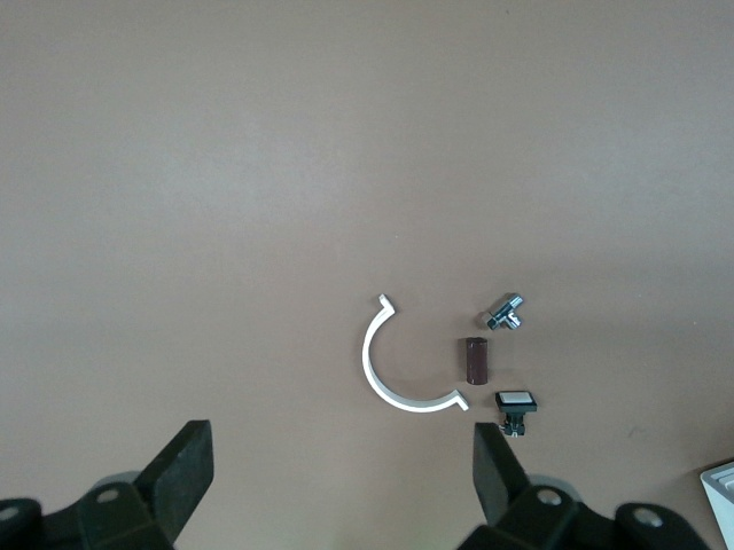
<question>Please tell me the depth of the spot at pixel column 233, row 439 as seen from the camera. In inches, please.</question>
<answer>~26.6 inches.</answer>
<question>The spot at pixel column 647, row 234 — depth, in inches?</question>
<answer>~23.5 inches.</answer>
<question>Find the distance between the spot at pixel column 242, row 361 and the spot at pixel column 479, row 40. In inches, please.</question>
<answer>~21.7 inches.</answer>
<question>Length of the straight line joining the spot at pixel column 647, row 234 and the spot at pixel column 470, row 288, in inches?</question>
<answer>~9.7 inches.</answer>
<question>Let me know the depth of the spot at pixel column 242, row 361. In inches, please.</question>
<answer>~25.8 inches.</answer>
